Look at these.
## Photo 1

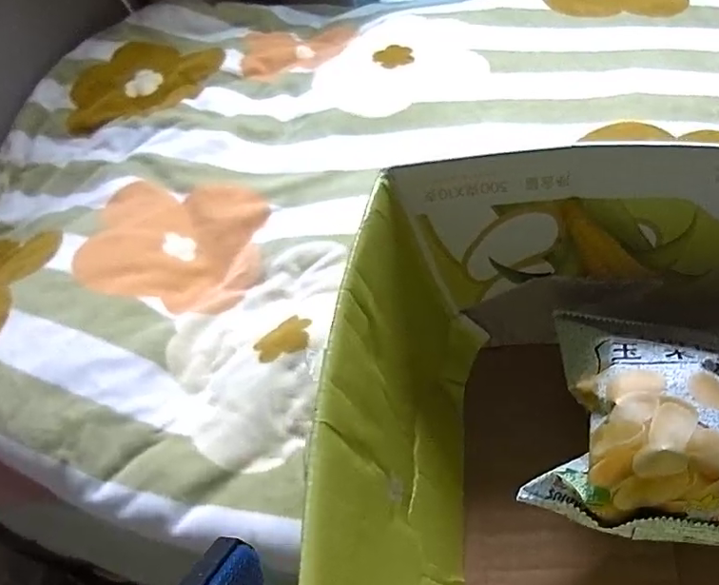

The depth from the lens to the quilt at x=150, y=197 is 82.1 cm.
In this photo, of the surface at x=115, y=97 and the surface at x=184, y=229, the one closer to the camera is the surface at x=184, y=229.
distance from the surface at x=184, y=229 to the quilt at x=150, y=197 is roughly 10.4 cm
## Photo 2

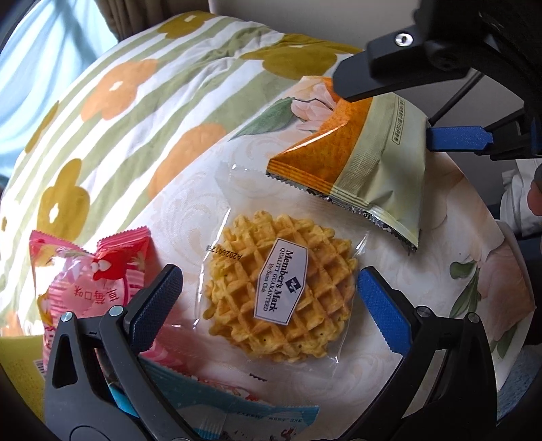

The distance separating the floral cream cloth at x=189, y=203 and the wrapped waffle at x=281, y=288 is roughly 9.0 cm.
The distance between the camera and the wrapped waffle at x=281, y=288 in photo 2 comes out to 10.3 cm.
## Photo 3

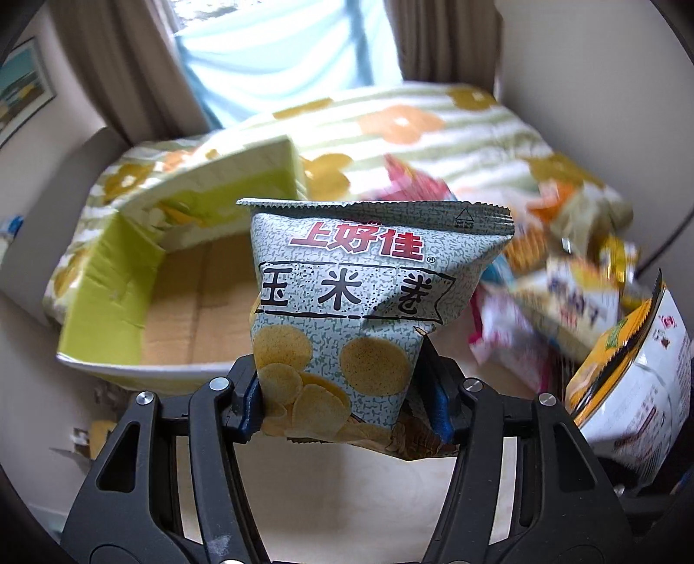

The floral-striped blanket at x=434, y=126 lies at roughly 80.1 cm from the camera.
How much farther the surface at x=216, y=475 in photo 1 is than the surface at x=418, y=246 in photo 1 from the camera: 25.2 cm.
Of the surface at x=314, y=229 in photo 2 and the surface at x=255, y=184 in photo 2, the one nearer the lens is the surface at x=314, y=229 in photo 2.
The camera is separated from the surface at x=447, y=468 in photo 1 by 27.5 cm.
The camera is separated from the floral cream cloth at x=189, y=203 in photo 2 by 14.5 cm.
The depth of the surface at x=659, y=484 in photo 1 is 19.3 cm.
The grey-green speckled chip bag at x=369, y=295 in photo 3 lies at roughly 7.9 cm from the camera.
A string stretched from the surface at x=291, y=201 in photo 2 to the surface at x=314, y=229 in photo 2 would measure 3.0 cm.
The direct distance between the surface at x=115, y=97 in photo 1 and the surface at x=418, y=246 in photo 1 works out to 94.9 cm.
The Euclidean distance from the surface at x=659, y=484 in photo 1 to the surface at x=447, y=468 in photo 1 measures 10.9 cm.
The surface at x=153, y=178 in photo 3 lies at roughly 93.9 cm from the camera.
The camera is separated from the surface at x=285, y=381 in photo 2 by 10.3 cm.
